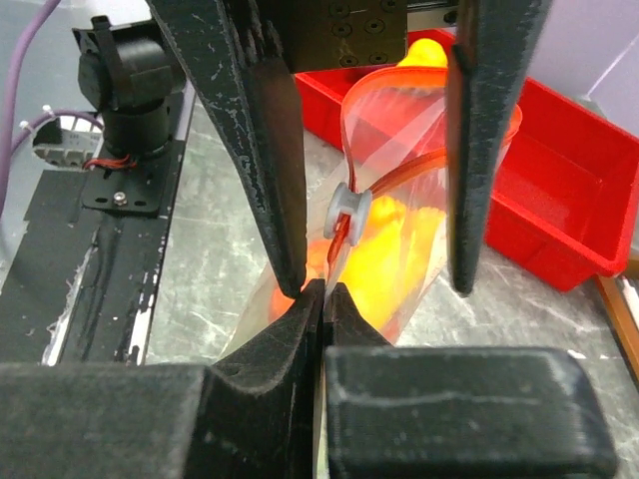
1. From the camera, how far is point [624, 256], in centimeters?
42.6
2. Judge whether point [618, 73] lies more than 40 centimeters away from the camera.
yes
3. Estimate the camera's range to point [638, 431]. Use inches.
15.7
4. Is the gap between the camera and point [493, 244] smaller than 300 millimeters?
no
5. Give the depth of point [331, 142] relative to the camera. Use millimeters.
545
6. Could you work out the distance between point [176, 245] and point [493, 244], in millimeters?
350
